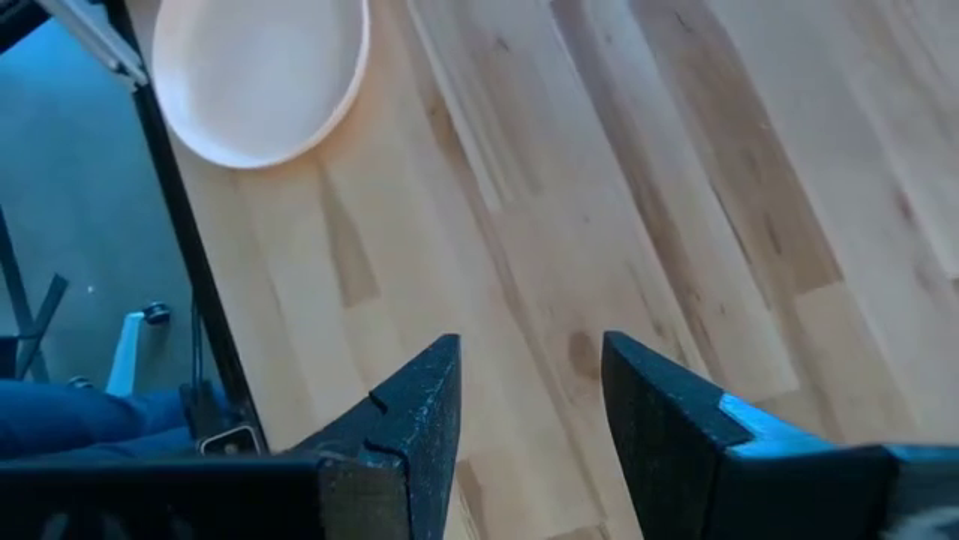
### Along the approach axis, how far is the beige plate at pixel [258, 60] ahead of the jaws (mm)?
314

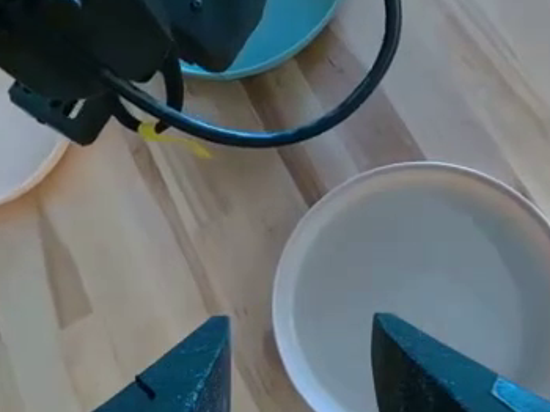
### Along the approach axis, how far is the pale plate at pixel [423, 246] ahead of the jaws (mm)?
225

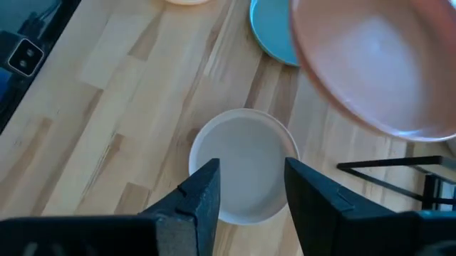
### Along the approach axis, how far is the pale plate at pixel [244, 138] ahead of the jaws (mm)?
273

